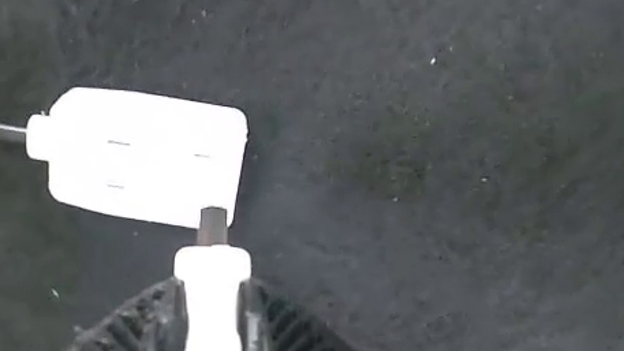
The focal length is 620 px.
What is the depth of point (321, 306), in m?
0.193
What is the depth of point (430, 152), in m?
0.168
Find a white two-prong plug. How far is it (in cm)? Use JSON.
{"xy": [210, 348], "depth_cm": 12.5}
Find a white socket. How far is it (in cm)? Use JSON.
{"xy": [144, 157], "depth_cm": 15.8}
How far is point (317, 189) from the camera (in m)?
0.175
